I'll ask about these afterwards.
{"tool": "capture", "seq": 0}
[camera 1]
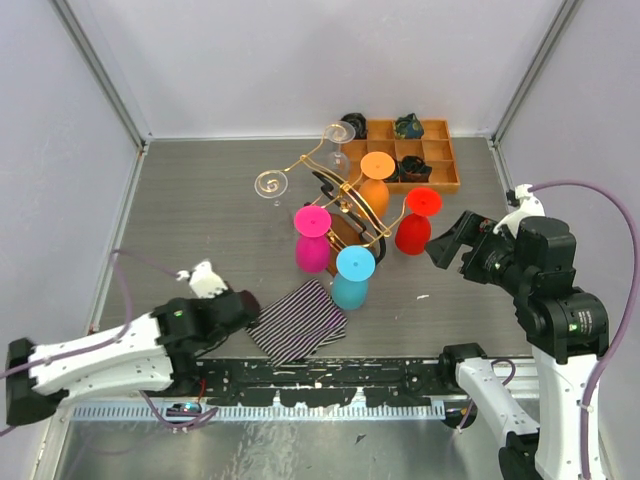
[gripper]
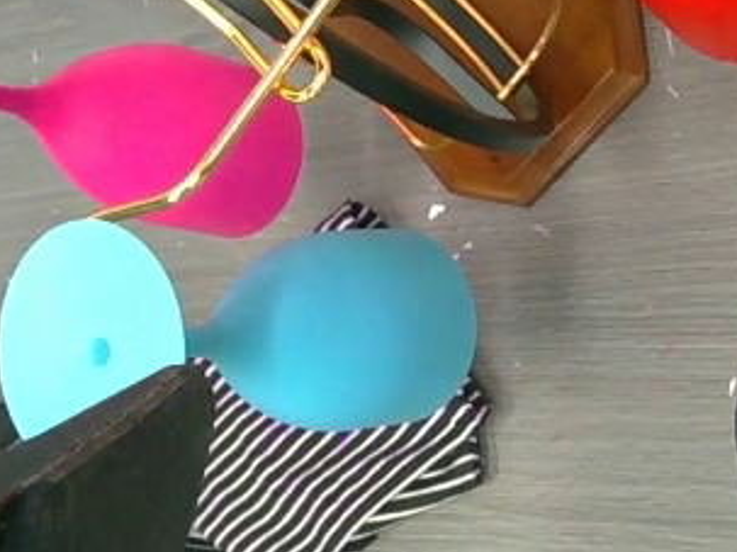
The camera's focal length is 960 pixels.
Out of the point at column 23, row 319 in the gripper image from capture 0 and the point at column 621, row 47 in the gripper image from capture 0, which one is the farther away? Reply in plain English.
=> Between the point at column 23, row 319 in the gripper image from capture 0 and the point at column 621, row 47 in the gripper image from capture 0, the one lying at greater depth is the point at column 621, row 47 in the gripper image from capture 0.
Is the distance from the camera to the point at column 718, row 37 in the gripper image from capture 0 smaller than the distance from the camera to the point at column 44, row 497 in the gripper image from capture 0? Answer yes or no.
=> No
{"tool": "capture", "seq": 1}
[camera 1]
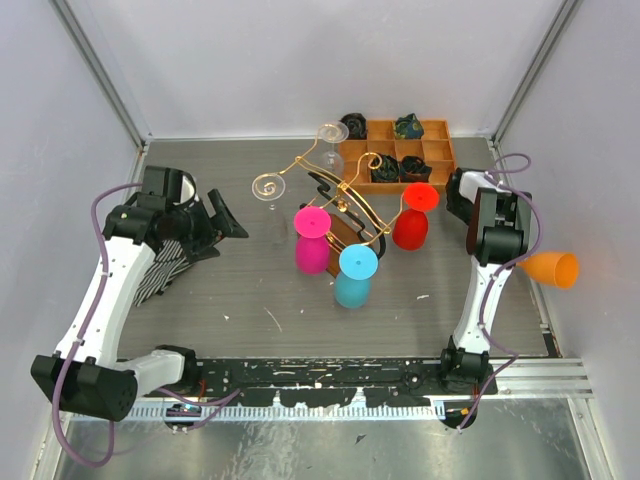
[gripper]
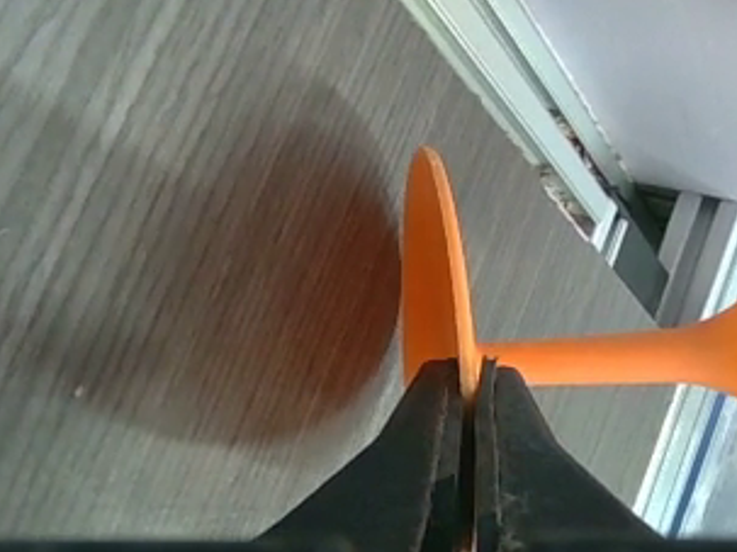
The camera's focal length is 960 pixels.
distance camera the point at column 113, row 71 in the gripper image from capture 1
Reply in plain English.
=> The camera sees the point at column 113, row 71 in the gripper image from capture 1 at a depth of 13.3 centimetres.
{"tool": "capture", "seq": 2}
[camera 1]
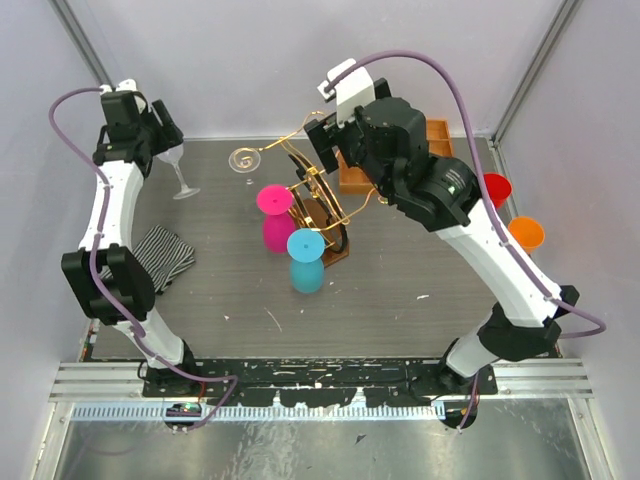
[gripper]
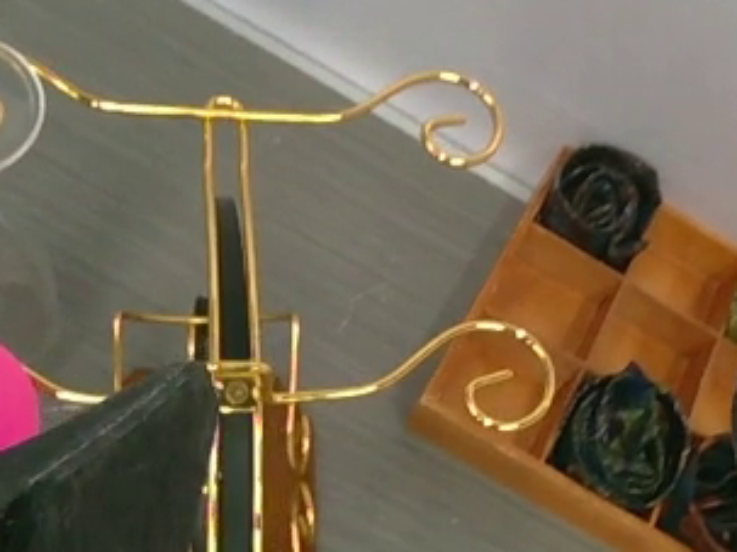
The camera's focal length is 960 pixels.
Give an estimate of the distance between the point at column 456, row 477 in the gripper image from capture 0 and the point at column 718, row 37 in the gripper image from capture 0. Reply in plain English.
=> The point at column 456, row 477 in the gripper image from capture 0 and the point at column 718, row 37 in the gripper image from capture 0 are 27.4 centimetres apart.
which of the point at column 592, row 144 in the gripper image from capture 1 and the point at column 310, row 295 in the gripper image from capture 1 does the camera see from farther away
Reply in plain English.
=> Of the point at column 592, row 144 in the gripper image from capture 1 and the point at column 310, row 295 in the gripper image from capture 1, the more remote from the camera is the point at column 592, row 144 in the gripper image from capture 1.
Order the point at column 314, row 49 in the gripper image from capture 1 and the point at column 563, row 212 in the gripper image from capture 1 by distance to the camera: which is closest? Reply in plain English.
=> When the point at column 314, row 49 in the gripper image from capture 1 and the point at column 563, row 212 in the gripper image from capture 1 are compared by distance to the camera, the closer is the point at column 314, row 49 in the gripper image from capture 1.
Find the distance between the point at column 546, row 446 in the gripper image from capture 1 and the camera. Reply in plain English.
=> The range from the camera to the point at column 546, row 446 in the gripper image from capture 1 is 10.4 centimetres.
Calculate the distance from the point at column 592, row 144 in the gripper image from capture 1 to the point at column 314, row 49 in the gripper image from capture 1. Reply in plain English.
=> Between the point at column 592, row 144 in the gripper image from capture 1 and the point at column 314, row 49 in the gripper image from capture 1, the distance is 21.6 centimetres.
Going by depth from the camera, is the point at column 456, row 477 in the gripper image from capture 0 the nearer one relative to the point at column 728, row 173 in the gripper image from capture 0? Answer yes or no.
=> No
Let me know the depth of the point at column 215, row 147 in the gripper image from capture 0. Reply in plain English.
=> Measured from the camera, the point at column 215, row 147 in the gripper image from capture 0 is 26.8 centimetres away.
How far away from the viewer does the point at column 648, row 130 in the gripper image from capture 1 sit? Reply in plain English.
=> The distance from the camera to the point at column 648, row 130 in the gripper image from capture 1 is 35.2 centimetres.
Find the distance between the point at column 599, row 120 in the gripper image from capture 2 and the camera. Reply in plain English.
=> The point at column 599, row 120 in the gripper image from capture 2 sits 71.2 centimetres from the camera.
